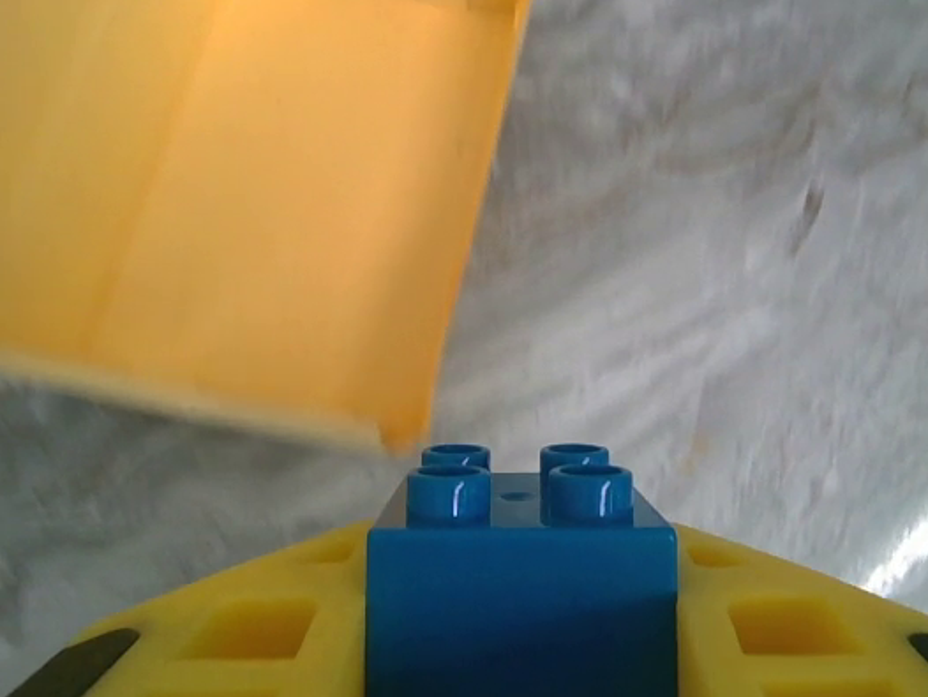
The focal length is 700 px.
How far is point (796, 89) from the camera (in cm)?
22.4
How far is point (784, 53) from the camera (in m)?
0.228
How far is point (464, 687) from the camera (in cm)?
6.4
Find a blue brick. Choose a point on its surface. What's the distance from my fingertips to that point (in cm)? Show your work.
Where the fingertips would meet: pixel (519, 563), depth ≈ 9.3 cm
Blue brick: pixel (519, 611), depth ≈ 6.4 cm
Ahead = object depth − fingertip depth = 6.4 − 9.3 = -2.9 cm
Right of the fingertips ≈ 0.0 cm
Down from the fingertips ≈ -0.6 cm
Straight-line distance = √(ahead² + right² + down²) = √((-2.9)² + 0.0² + (-0.6)²) = 3.0 cm
